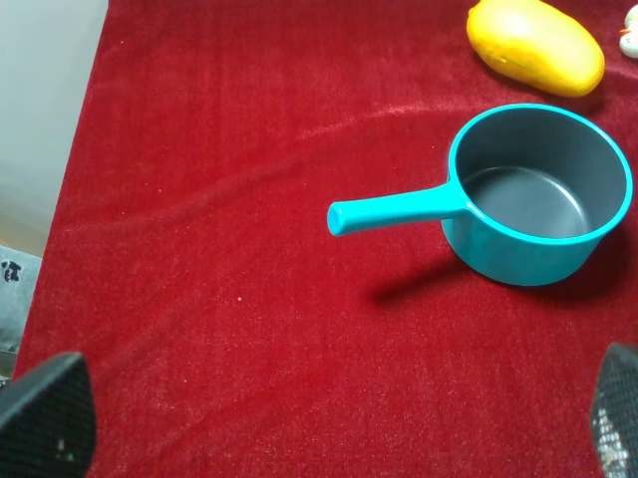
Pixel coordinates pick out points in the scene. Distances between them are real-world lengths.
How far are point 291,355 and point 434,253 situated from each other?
0.12 m

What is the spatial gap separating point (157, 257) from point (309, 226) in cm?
10.8

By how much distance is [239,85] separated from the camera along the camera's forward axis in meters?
0.51

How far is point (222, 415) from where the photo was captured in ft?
1.20

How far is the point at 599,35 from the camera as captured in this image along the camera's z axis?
54.4 centimetres

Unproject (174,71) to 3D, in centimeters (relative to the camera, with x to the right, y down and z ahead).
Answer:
(-12.2, -14.0, 51.9)

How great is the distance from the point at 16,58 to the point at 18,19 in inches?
2.39

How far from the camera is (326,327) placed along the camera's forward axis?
1.294ft

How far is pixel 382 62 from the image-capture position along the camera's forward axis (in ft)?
1.72

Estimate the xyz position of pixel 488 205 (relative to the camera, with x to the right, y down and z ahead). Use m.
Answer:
(0.123, -0.022, 0.441)

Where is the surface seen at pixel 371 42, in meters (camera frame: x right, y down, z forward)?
(0.046, -0.171, 0.537)

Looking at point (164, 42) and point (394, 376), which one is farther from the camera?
point (164, 42)

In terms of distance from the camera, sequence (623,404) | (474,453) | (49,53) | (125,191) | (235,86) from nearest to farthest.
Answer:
(623,404) → (474,453) → (125,191) → (235,86) → (49,53)

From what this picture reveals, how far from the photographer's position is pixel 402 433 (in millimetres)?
360

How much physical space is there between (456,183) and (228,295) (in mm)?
165

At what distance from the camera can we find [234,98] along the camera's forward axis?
502mm

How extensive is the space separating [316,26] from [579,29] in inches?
8.64

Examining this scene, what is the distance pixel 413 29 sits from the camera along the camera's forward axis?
546 mm

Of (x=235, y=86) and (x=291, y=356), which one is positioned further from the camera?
(x=235, y=86)

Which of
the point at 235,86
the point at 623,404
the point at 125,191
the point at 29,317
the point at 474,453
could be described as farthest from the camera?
the point at 235,86

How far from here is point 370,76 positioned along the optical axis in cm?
51.6

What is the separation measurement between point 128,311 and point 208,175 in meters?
0.12

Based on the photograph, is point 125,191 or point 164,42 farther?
point 164,42
